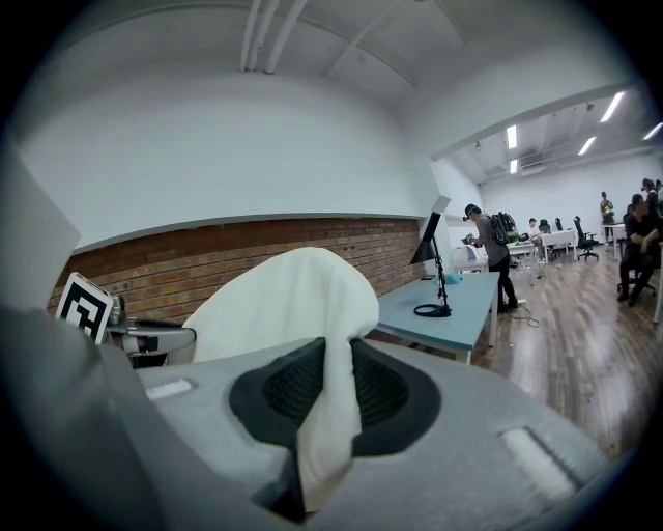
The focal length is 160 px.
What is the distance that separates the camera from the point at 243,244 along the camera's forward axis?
0.792m

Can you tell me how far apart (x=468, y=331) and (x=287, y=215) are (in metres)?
1.022

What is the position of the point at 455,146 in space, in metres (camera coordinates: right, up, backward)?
(1.334, 1.268, -1.222)

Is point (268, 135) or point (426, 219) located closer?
point (268, 135)

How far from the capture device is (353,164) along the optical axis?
1084 millimetres

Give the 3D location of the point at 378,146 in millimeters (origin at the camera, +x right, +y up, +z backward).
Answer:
(432, 1117, -1284)

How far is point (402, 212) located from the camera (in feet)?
4.399

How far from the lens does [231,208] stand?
2.154 ft

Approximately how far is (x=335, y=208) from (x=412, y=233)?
1.102 metres

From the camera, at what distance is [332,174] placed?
0.972 meters

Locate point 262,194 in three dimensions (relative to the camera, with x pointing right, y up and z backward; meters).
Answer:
(-0.374, 0.353, -0.739)

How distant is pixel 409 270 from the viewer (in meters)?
1.531

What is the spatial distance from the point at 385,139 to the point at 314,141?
943 millimetres

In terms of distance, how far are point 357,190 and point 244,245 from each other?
0.846 meters

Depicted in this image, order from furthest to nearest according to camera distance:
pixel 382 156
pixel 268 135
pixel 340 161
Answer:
pixel 382 156 → pixel 340 161 → pixel 268 135

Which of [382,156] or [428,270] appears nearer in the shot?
[382,156]

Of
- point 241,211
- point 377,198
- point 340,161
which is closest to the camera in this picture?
point 241,211

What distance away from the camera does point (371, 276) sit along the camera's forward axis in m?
1.248

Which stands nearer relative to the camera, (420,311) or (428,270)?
(420,311)

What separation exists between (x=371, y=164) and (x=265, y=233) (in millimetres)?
1036

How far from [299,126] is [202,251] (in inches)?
40.09

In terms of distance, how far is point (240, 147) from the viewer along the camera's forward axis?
2.223 feet

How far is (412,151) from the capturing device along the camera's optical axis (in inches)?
60.33
